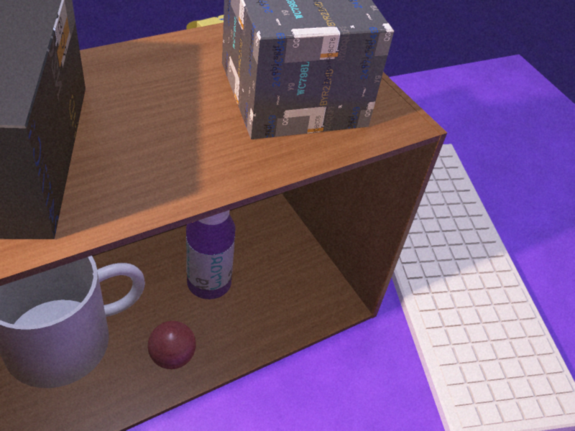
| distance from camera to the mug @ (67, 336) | 464 millimetres |
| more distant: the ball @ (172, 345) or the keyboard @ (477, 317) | the keyboard |
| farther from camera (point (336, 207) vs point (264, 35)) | point (336, 207) |
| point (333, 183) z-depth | 576 millimetres |
